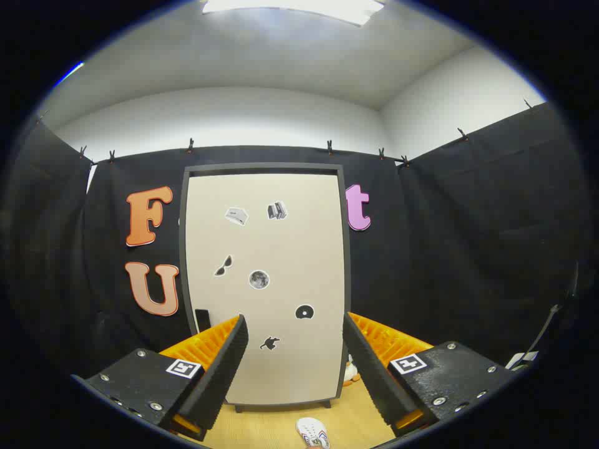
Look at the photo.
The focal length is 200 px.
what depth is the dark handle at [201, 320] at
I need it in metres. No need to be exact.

0.34 m

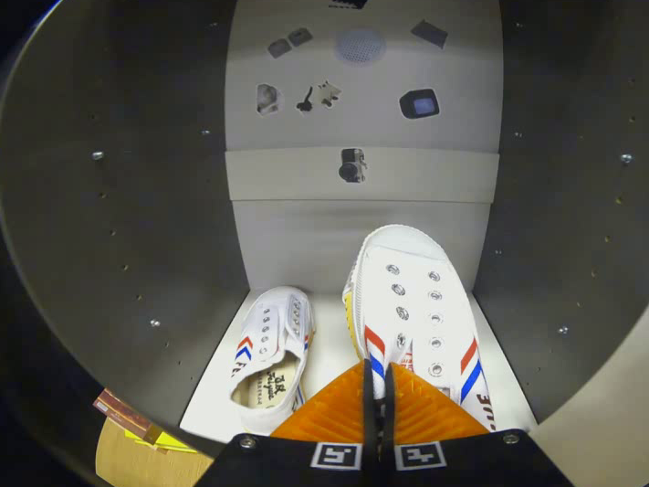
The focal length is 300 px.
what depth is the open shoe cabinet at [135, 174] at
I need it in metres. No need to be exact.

0.20 m

